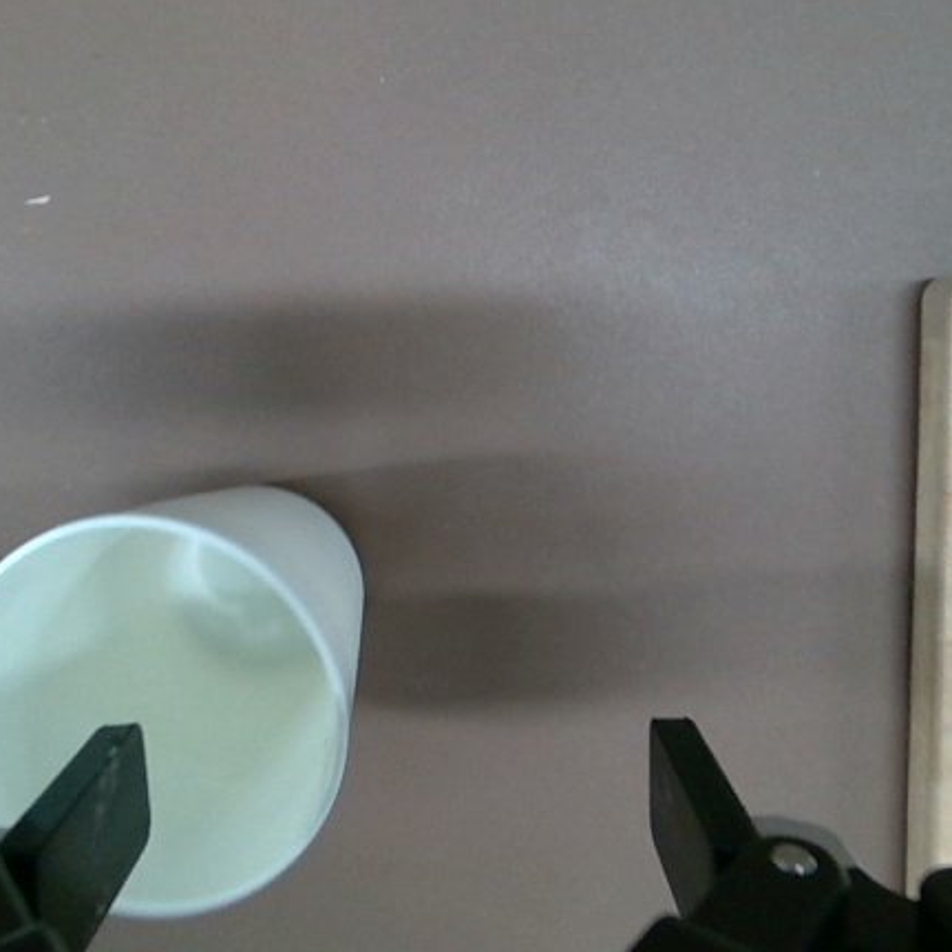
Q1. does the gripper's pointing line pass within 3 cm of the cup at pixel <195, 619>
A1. Nope

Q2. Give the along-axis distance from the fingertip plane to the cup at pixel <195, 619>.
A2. 6.9 cm

